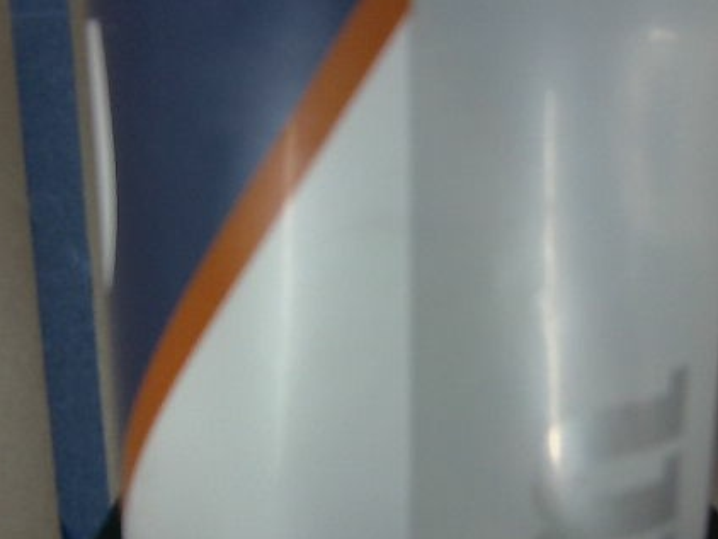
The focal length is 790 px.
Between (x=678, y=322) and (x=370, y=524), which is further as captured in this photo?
(x=678, y=322)

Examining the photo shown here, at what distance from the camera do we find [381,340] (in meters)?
0.079

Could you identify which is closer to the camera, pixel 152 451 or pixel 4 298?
pixel 152 451

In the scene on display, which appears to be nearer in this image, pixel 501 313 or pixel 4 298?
pixel 501 313

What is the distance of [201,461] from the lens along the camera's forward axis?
0.082 m

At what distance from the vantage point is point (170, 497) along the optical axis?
0.084m

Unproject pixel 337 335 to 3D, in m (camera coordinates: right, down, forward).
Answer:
(-0.002, 0.006, 0.078)

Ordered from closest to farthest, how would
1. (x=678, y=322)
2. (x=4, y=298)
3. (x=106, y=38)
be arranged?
(x=106, y=38) < (x=678, y=322) < (x=4, y=298)

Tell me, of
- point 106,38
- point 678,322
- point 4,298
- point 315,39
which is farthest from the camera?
point 4,298

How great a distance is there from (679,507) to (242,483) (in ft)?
0.303

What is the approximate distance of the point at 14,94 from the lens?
0.437 ft

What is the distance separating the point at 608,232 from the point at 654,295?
0.022 metres

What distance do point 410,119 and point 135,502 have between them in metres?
0.052

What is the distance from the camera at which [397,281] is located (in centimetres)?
7.9

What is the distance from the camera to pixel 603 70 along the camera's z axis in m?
0.089

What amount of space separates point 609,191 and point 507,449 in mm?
32

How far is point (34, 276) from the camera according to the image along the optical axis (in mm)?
142

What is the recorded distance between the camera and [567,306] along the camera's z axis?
8.9cm

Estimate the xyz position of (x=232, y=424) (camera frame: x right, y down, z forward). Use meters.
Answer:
(-0.013, 0.015, 0.080)

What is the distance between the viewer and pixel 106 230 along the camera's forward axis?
0.458ft

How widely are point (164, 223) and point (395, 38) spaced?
3.3 cm

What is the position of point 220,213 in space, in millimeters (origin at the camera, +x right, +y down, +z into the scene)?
(-14, -6, 81)

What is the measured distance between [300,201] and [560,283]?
31mm
